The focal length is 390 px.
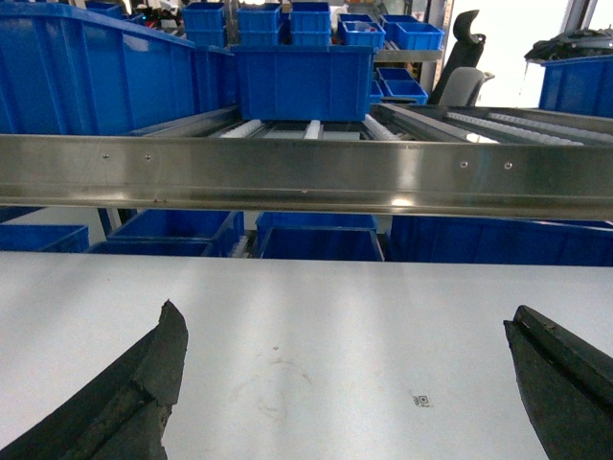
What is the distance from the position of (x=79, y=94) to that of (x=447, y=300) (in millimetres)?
552

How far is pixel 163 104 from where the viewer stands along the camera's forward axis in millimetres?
742

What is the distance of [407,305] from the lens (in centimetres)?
50.0

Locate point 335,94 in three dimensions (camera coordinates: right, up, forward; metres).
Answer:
(0.051, 0.351, 0.937)

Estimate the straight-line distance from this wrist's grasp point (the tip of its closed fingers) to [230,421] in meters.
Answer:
0.303

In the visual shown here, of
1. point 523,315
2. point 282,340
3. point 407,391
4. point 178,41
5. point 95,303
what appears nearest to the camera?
point 523,315

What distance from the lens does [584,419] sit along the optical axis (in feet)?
0.234

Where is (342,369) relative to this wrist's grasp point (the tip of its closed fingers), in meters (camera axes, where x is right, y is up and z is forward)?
(0.020, -0.115, 0.307)

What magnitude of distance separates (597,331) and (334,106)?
2.346 ft

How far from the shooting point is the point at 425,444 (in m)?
0.337

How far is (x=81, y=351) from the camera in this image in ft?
1.397

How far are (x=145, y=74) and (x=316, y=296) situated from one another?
487 mm

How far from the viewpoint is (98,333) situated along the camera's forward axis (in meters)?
0.452

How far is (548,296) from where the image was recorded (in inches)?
20.62

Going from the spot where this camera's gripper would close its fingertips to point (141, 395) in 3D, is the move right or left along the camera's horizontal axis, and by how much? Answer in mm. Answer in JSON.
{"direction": "left", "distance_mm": 46}

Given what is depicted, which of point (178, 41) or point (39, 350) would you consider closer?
point (39, 350)

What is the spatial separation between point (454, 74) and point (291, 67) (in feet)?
3.310

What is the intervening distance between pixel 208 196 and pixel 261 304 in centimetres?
16.5

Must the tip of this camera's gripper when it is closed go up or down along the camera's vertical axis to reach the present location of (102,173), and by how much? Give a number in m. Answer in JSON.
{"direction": "up", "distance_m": 0.110}

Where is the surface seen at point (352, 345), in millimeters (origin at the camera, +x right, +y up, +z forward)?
(43, -120, 437)

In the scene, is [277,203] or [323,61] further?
[323,61]

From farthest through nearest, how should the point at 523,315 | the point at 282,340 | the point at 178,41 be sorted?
the point at 178,41, the point at 282,340, the point at 523,315

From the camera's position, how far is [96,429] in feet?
0.236

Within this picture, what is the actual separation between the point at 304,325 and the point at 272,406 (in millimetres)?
116

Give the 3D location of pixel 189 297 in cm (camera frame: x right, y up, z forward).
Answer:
(-16.5, -7.7, 50.8)

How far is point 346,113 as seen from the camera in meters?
0.957
